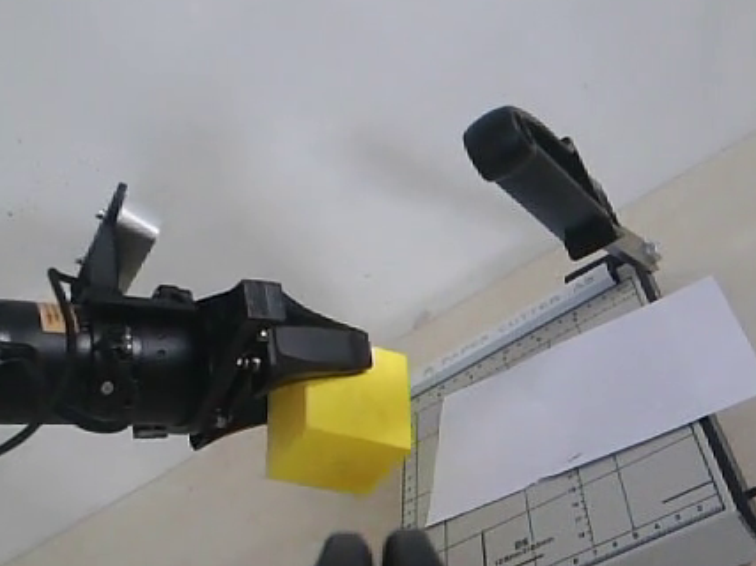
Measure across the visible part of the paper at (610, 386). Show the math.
Physical span ≈ 18.5 cm
Edge pixels: (437, 457), (743, 332)
Apparent span = √((743 − 437)² + (457 − 332)²) = 331 px
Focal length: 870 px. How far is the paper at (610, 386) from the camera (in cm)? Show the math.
Depth = focal length × physical span ÷ apparent span = 870 × 18.5 ÷ 331 = 48.6 cm
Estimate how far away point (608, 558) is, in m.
0.393
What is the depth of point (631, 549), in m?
0.388
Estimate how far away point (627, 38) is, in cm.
60.5
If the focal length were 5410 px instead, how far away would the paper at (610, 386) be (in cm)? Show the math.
Depth = focal length × physical span ÷ apparent span = 5410 × 18.5 ÷ 331 = 302.4 cm
